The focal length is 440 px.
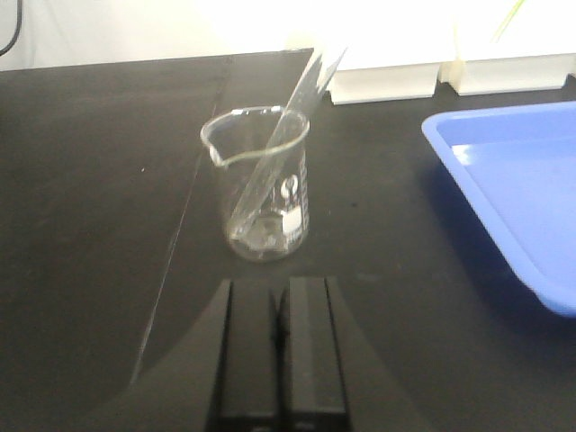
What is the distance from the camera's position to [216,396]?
0.07m

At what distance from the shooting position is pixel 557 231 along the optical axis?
337 millimetres

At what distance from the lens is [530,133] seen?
44.3 centimetres

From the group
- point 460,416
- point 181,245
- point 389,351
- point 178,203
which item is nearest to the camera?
point 460,416

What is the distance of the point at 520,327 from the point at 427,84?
1.178 ft

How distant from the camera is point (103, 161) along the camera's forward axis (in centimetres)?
50.0

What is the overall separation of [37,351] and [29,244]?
0.415ft

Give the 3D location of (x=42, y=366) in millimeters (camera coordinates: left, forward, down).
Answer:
(144, 281, 103)

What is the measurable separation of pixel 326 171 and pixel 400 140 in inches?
3.89

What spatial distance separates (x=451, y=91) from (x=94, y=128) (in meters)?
0.46

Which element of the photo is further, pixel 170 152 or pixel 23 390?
pixel 170 152

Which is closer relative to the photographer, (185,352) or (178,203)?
(185,352)

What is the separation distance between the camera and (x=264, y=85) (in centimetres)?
65.1

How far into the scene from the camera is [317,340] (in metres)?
0.09

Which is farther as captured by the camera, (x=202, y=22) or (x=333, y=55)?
(x=202, y=22)

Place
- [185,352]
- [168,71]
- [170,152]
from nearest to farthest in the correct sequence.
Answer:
[185,352] < [170,152] < [168,71]

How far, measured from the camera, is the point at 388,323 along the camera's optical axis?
283mm

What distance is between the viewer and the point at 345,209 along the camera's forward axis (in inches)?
15.19

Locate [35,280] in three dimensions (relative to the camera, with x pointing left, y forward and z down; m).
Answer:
(0.185, 0.348, 0.061)

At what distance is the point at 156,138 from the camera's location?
21.14 inches

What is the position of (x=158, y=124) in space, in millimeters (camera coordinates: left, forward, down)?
(148, 570, -99)

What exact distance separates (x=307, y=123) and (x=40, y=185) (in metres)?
0.32

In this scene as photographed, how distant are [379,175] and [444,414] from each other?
236 mm
